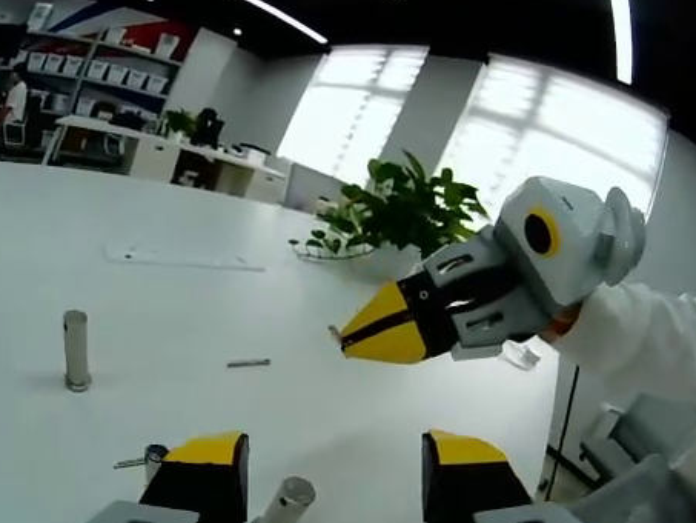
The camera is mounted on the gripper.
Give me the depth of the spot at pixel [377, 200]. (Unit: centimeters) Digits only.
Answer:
84.1
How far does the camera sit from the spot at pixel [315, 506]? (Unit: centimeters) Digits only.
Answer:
18.9
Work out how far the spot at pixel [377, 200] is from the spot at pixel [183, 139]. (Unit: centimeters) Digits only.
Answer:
295.8
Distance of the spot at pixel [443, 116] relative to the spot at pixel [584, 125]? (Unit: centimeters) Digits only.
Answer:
126.9
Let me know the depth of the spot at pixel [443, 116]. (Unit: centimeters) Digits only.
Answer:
264.5
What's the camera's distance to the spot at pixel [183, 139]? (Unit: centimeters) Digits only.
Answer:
291.4
